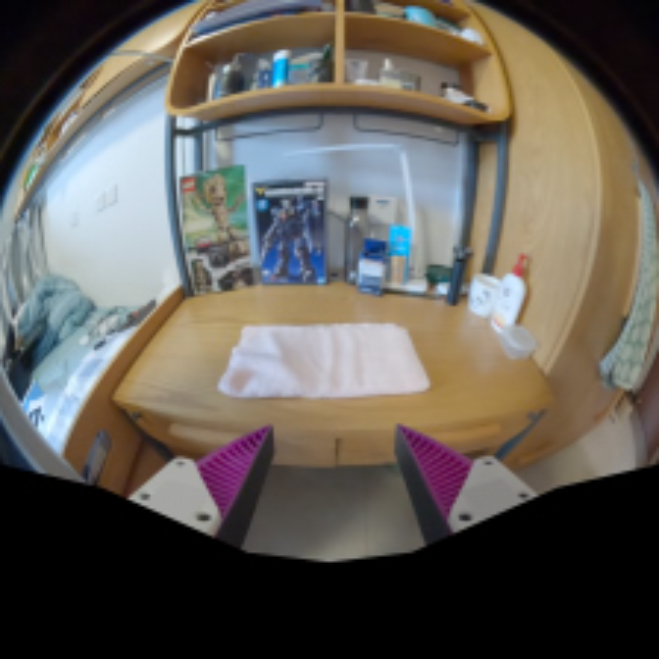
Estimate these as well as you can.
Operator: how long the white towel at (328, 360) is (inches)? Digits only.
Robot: 13.9
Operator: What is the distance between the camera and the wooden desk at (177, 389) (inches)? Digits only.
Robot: 16.0
